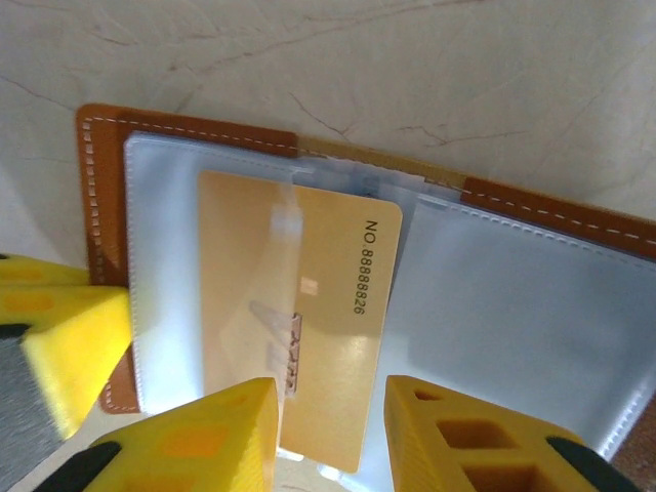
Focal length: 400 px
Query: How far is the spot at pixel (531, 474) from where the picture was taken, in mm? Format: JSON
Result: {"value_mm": 58}
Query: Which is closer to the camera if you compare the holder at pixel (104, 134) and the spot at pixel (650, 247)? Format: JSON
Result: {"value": "spot at pixel (650, 247)"}
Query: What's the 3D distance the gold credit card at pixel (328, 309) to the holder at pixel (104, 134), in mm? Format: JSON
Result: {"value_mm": 76}
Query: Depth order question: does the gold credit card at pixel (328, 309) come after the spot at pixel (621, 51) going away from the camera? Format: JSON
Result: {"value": true}
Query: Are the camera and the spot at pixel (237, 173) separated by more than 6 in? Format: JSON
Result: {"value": false}
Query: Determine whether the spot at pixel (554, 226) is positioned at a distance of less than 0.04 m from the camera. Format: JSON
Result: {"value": false}
